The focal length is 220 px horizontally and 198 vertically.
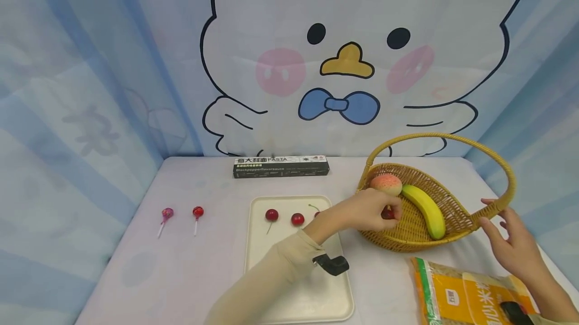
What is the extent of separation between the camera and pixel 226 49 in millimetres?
474

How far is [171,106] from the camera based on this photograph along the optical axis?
58.3cm

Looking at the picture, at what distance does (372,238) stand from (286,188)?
0.860 ft

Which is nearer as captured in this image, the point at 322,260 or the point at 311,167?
the point at 322,260

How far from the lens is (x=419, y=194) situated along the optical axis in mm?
580

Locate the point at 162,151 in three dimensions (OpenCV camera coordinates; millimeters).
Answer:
(-397, -46, 696)

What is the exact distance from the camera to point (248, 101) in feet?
1.861

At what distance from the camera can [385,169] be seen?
61.7 centimetres

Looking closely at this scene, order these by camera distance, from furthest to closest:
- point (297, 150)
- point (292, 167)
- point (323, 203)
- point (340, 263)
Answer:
point (297, 150) > point (292, 167) > point (323, 203) > point (340, 263)

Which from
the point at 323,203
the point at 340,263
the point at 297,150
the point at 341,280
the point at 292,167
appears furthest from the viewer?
the point at 297,150

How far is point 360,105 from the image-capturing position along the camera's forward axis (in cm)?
57.5

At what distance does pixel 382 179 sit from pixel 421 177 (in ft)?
0.375

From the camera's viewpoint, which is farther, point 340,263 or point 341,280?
point 341,280

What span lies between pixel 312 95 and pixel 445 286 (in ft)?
1.768

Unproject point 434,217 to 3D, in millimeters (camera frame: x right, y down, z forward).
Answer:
(352, 141, 525)

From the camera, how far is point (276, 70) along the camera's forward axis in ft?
1.555

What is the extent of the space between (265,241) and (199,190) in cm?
25.2

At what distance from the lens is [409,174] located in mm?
605

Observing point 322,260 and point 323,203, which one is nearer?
point 322,260

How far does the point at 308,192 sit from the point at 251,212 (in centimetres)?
17.5

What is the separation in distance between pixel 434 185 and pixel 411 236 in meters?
0.162

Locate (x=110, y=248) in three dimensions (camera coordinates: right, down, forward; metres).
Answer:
(-0.387, 0.202, 0.478)

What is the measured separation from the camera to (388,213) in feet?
1.437
